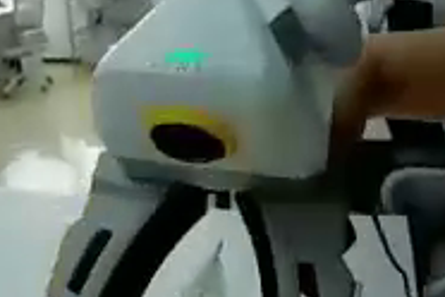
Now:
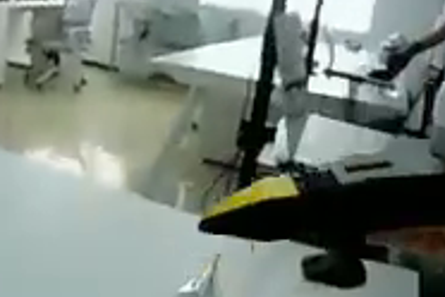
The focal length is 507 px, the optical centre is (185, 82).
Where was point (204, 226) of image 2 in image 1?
moved
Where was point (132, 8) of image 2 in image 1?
out of view
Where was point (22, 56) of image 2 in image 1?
out of view
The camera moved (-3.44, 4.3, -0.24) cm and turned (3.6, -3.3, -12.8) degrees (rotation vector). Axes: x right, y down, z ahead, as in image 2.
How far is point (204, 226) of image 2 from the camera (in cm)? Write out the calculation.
In image 1: it moved, so can't triangulate
Depth by eye ~ 22.2 cm
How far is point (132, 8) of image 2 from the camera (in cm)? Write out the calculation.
In image 1: out of view, so can't triangulate
Depth by eye ~ 498.8 cm
